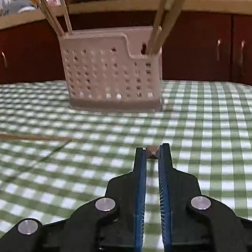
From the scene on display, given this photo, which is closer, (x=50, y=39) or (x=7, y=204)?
(x=7, y=204)

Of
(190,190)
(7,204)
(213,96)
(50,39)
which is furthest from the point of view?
(50,39)

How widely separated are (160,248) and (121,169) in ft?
0.426

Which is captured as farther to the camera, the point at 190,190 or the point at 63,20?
the point at 63,20

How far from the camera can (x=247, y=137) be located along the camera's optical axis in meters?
0.350

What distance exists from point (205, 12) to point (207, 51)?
0.394 feet

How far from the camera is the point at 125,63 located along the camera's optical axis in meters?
0.415

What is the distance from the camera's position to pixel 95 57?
0.424 metres

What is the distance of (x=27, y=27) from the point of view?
35.23 inches

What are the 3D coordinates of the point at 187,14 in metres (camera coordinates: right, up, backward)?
(0.183, 0.336, -0.689)

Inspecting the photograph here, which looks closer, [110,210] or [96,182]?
[110,210]

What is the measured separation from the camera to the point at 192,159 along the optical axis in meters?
0.324

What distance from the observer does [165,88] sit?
0.547 m

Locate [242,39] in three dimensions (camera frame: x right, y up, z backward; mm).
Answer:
(327, 239, -621)

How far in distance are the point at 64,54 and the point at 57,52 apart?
658mm

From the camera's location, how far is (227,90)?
507mm

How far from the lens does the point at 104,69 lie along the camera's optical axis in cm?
43.1

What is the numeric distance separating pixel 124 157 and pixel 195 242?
0.916 ft

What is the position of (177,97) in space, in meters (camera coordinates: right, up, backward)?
(0.106, 0.057, -0.500)

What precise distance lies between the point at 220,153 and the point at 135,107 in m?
0.184

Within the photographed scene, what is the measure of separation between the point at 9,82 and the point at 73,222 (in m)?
0.954

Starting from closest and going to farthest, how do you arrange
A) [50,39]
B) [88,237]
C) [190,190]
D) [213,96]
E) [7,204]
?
[88,237], [190,190], [7,204], [213,96], [50,39]

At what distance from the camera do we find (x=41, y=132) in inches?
16.77
